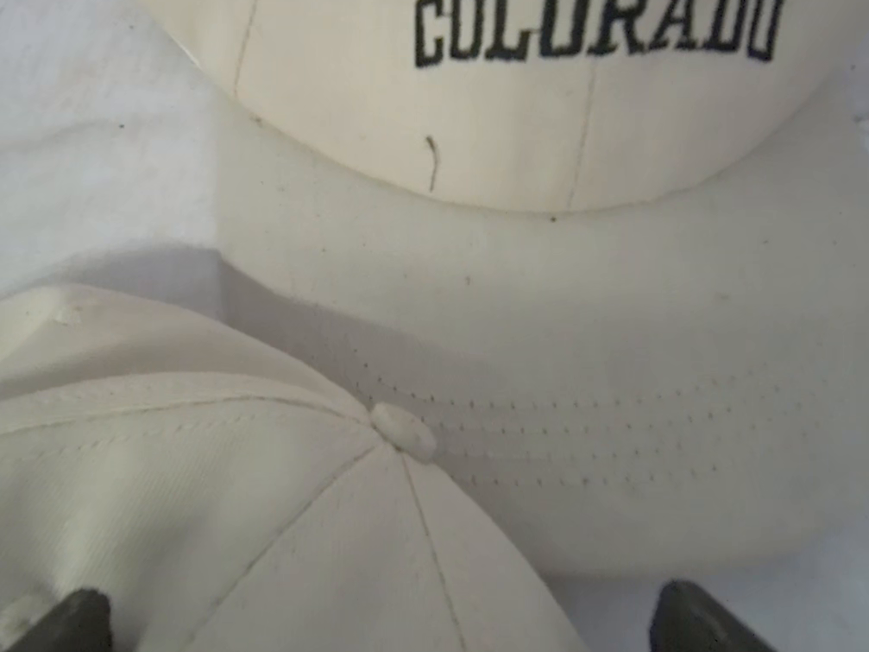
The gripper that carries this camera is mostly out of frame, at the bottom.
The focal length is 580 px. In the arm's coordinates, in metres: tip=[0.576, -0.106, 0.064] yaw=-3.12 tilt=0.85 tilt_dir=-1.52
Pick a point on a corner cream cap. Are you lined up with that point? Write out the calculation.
Corner cream cap: at (542, 4)
Where the gripper would land if lowered vertically: (386, 595)
Offset right in the image ≈ 0.032 m
Offset up in the image ≈ 0.101 m
Image right, in the arm's axes = (cos(yaw), sin(yaw)) = (cos(-3.12), sin(-3.12)) = (-1.000, -0.022)
Image up, in the arm's axes = (-sin(yaw), cos(yaw)) = (0.022, -1.000)
Move = offset right · image right + offset up · image up = 0.032 · (-1.000, -0.022) + 0.101 · (0.022, -1.000) = (-0.030, -0.102) m
Target = tip + move = (0.576, -0.106) + (-0.030, -0.102) = (0.546, -0.208) m
Length of the move = √((-0.030)² + (-0.102)²) = 0.106 m
Lined up (within 0.02 m)? 0.106 ≥ 0.02, so no
